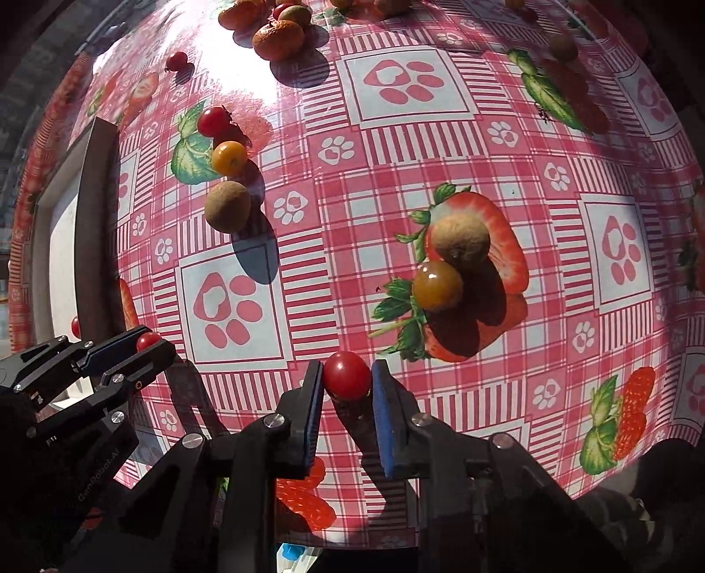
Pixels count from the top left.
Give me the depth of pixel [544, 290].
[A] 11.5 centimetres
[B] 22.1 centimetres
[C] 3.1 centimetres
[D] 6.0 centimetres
[A]

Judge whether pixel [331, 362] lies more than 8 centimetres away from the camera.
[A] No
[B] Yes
[B]

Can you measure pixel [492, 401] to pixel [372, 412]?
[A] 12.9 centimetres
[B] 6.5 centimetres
[B]

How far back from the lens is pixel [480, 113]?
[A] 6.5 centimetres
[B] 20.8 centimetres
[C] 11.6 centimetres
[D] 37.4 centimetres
[C]

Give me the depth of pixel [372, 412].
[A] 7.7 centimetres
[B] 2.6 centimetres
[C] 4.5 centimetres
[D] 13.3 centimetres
[D]

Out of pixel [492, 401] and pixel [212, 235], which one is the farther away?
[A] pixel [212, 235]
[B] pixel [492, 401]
[A]

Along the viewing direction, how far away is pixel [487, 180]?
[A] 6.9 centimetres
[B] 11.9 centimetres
[B]

